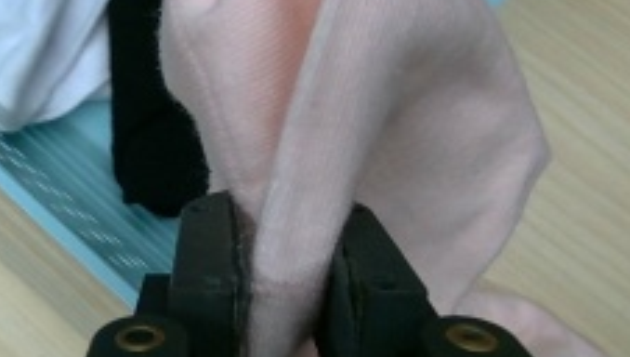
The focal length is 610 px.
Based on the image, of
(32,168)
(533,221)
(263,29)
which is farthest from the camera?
(533,221)

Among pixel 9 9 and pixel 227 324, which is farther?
pixel 9 9

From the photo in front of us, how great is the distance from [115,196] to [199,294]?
21.8cm

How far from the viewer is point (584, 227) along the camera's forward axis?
0.30 m

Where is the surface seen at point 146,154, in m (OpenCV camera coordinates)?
(-0.075, -0.011, 0.261)

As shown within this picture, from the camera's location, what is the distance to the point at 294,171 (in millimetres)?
90

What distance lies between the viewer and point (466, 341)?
73mm

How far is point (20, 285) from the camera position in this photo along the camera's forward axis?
0.27 m

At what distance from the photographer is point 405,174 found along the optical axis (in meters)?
0.14

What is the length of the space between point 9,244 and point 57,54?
0.302 feet

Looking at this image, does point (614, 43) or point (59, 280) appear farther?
point (614, 43)

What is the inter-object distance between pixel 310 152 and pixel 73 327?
0.22 m

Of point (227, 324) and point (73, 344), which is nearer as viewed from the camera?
point (227, 324)

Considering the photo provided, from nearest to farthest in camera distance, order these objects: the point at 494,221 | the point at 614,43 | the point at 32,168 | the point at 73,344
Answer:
the point at 494,221
the point at 32,168
the point at 73,344
the point at 614,43

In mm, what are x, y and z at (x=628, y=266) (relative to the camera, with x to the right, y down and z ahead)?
(141, 41, 300)

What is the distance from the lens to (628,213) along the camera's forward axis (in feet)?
1.00

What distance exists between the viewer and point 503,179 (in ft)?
0.49

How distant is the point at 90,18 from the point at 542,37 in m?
0.22

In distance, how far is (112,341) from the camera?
6.6 centimetres

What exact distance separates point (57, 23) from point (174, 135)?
0.07 m

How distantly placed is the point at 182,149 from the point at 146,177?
0.02 m

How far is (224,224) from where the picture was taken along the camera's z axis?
0.09m

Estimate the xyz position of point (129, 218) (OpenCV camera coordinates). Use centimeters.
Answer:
(-8.7, 1.9, 27.5)
